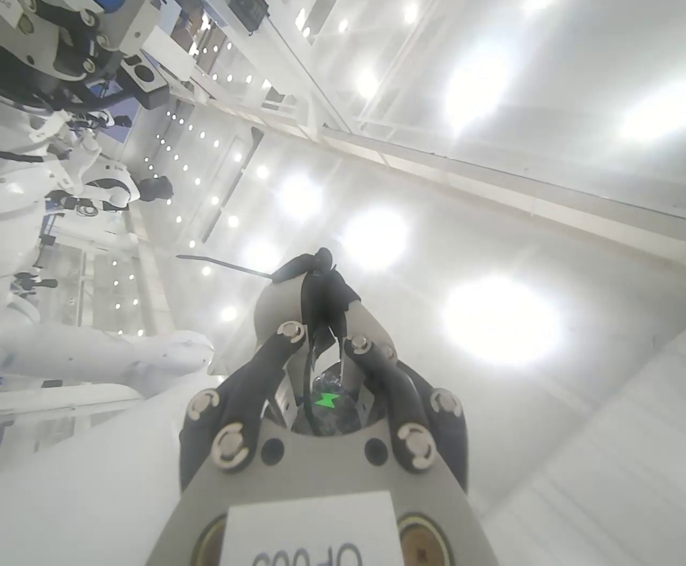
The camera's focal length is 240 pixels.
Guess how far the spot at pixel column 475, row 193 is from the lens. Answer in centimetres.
Around 239.3 cm.
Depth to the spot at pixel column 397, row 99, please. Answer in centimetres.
Around 325.3 cm.
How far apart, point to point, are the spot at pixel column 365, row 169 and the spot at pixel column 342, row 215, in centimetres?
Around 73.6 cm.
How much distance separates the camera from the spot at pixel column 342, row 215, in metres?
Around 3.480 m.
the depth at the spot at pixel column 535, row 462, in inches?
Around 65.7 in.
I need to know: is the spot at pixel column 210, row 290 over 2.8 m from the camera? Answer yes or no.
Yes.
